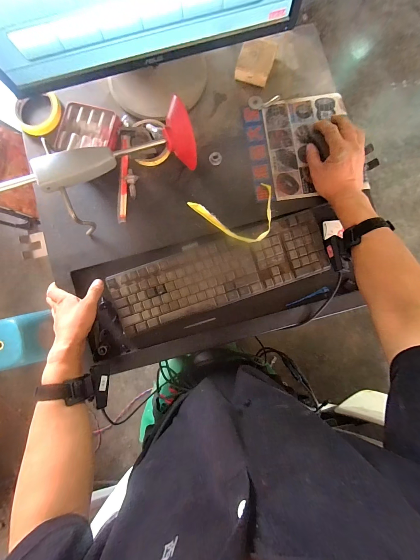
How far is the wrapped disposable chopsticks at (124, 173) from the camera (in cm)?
47.2
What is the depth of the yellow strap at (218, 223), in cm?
46.2
